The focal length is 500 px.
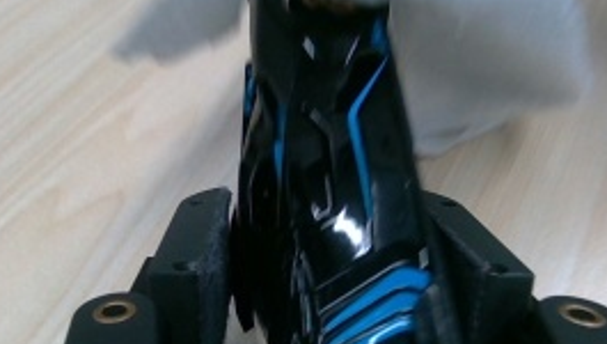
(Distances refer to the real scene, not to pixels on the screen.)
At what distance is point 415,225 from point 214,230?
33 mm

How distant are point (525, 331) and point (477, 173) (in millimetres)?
92

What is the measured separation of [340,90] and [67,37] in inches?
6.82

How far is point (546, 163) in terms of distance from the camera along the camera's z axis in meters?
0.16

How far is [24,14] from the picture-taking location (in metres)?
0.22

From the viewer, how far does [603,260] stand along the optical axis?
0.14 metres

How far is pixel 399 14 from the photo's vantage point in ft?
0.29

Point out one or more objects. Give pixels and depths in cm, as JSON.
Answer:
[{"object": "wipe", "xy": [475, 24], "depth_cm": 10.2}]

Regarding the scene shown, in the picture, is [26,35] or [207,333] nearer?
[207,333]

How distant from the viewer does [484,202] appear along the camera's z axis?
15.1 centimetres

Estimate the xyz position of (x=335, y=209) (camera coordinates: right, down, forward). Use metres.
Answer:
(0.005, 0.006, 0.077)

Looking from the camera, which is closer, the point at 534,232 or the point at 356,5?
the point at 356,5

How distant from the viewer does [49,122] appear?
0.594 ft

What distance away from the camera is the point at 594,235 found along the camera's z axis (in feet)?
0.47

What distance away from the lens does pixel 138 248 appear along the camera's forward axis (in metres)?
0.15

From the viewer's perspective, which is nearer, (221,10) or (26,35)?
(221,10)

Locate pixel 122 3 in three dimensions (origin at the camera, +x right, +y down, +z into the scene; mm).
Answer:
(-82, -76, 223)
